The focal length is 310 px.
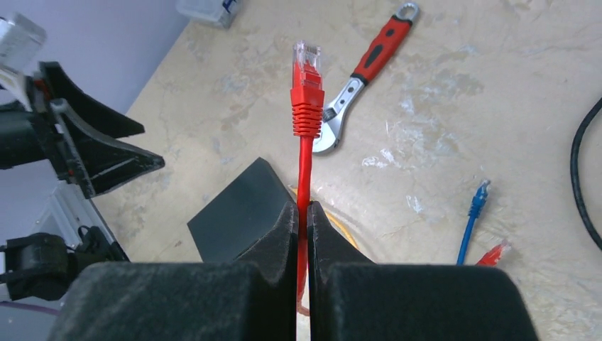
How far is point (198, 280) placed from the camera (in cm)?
3.3

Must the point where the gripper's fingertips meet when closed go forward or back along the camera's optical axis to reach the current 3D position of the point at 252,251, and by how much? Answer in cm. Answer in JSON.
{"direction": "back", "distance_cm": 6.2}

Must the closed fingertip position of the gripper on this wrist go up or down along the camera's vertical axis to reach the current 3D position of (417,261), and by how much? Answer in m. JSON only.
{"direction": "down", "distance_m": 0.071}

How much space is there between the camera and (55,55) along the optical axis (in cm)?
57.2

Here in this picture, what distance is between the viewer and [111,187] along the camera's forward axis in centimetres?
33.0

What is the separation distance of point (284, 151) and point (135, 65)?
1.490 feet

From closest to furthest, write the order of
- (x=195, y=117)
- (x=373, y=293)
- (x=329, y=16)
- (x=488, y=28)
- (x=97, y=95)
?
(x=373, y=293)
(x=488, y=28)
(x=329, y=16)
(x=195, y=117)
(x=97, y=95)

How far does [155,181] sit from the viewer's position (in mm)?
574

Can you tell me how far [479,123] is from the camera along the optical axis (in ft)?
1.182

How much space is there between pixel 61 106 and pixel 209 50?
1.317 ft

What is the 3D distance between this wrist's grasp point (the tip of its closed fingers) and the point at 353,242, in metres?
0.250

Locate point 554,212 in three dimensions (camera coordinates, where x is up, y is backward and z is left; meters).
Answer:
(-0.038, -0.306, -0.249)

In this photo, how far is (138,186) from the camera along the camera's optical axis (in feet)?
1.943

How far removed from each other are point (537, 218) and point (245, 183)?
35.4 centimetres

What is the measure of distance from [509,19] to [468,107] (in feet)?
0.413

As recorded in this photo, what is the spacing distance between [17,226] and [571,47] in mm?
1044

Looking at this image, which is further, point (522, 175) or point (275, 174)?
point (275, 174)

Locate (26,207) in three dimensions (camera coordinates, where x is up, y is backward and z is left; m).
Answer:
(-0.074, -0.682, 0.627)

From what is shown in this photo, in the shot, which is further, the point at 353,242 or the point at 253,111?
the point at 253,111

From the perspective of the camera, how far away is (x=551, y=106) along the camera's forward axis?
1.094ft

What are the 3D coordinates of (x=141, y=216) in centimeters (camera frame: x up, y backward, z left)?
(-7.7, -56.5, 30.4)

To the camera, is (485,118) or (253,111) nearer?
(485,118)

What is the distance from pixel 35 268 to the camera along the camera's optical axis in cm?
42.4

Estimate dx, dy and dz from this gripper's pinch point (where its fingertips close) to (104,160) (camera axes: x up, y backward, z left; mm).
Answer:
(40, -163, 205)

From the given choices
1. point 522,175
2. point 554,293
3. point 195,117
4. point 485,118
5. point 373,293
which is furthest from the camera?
point 195,117

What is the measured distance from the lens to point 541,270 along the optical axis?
0.978ft

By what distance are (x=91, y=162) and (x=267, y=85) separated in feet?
0.978
